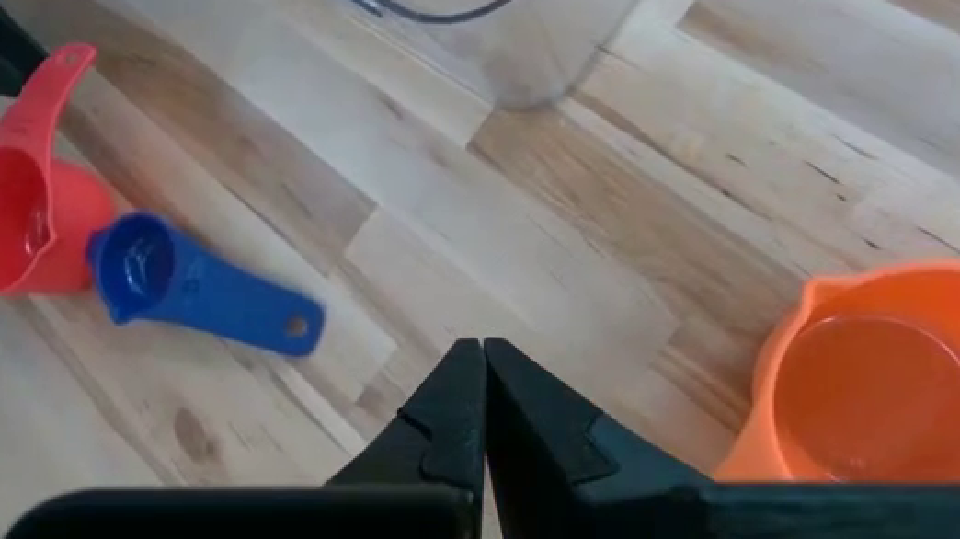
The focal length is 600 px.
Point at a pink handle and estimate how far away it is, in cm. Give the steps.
Pixel: (24, 131)
Opposite edges: (18, 147), (64, 47)
Span in the image = sqrt((64 - 18)^2 + (147 - 47)^2) = 110 px
Actual span: about 5.9 cm
Distance from the camera = focal length * actual span / span in the image = 600 * 5.9 / 110 = 32.2 cm
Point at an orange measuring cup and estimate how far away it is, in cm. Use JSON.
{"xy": [880, 409], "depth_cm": 20.6}
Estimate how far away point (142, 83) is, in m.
0.344
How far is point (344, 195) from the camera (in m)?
0.290
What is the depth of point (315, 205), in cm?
29.5
